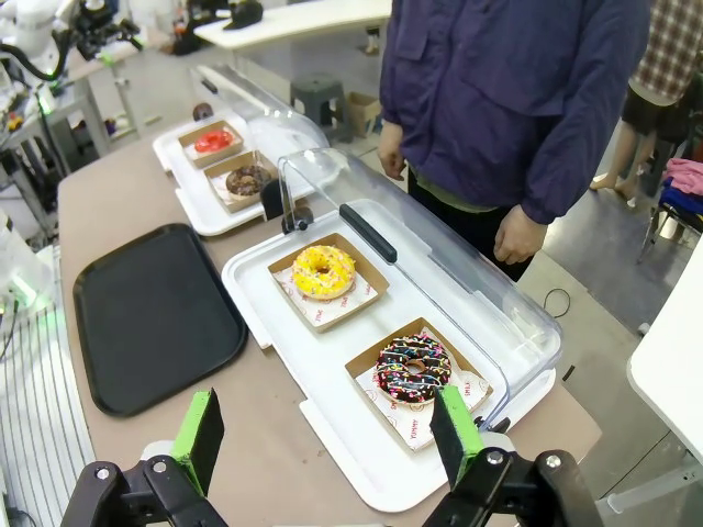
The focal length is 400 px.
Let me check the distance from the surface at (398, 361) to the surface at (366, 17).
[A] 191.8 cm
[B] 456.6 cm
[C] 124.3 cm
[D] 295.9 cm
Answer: [A]
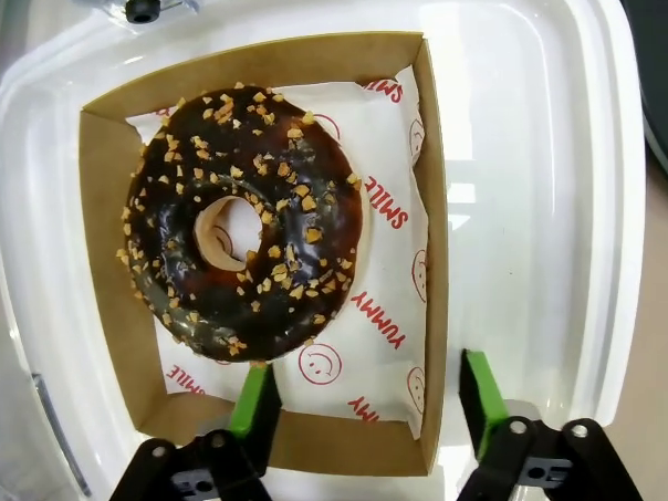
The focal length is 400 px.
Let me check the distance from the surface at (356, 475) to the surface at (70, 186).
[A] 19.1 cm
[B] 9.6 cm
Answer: [A]
